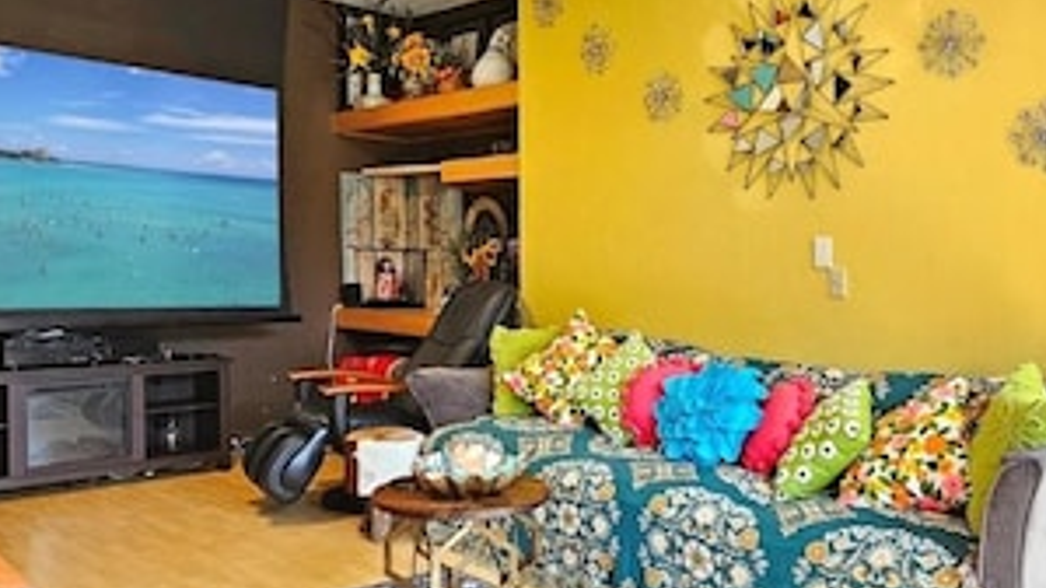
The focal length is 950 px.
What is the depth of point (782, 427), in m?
3.127
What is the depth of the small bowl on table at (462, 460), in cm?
257.0
